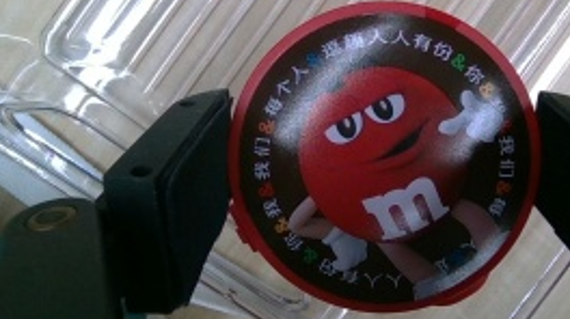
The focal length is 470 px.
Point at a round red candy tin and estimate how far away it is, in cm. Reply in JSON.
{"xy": [385, 143], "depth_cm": 8.5}
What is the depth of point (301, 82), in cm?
8.6
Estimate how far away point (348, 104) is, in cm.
8.5
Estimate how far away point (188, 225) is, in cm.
7.7
